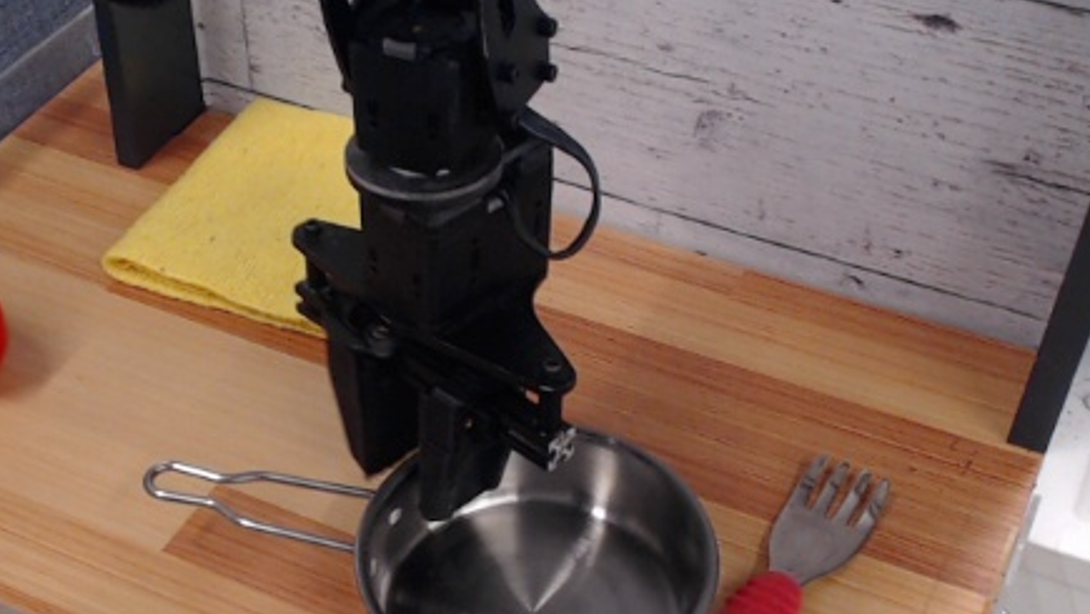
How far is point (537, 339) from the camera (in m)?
0.395
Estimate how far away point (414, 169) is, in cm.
37.3
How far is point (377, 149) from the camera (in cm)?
37.4
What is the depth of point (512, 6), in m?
0.355
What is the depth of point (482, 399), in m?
0.403
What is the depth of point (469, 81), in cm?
36.3
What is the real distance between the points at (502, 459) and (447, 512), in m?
0.023
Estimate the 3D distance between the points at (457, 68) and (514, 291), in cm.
7.4
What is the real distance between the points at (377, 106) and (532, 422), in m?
0.090
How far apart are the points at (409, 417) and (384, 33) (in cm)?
13.5
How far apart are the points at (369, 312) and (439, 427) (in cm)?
4.2
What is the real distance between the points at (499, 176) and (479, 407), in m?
0.061
